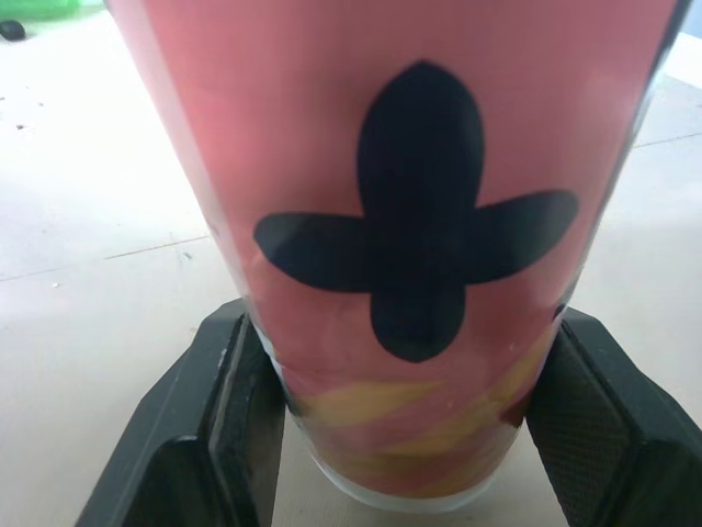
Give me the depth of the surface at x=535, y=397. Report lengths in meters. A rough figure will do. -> 0.07
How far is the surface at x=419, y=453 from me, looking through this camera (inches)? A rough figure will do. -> 3
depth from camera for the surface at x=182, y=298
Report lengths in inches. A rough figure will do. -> 5
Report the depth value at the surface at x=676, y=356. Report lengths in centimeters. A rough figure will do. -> 10
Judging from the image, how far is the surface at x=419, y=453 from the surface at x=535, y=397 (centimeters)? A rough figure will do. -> 2
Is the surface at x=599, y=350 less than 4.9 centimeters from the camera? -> no
